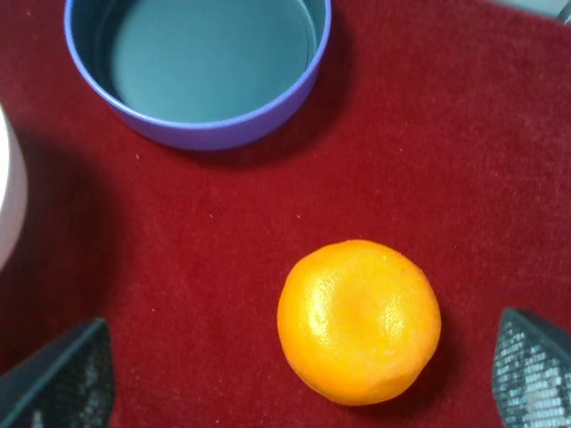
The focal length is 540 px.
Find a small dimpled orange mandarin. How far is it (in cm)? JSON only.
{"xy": [359, 312], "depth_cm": 23.0}
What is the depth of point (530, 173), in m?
0.31
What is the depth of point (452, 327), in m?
0.28
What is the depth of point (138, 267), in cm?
28.8
